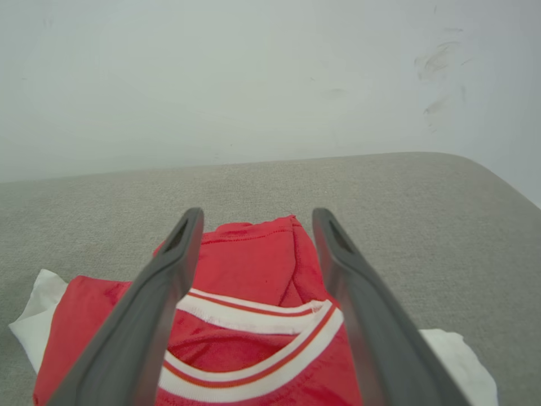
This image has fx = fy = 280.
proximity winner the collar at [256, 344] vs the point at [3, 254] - The collar at [256, 344].
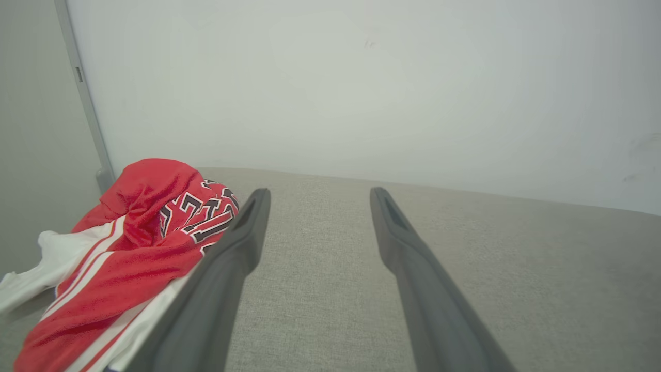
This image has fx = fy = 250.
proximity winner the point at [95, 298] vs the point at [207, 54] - The point at [95, 298].
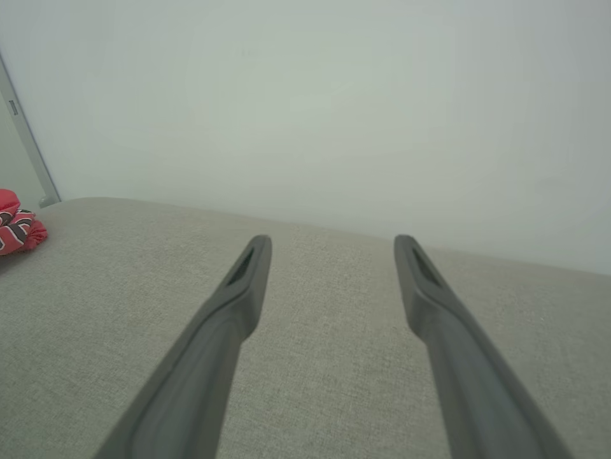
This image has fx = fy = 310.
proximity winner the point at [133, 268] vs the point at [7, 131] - The point at [133, 268].
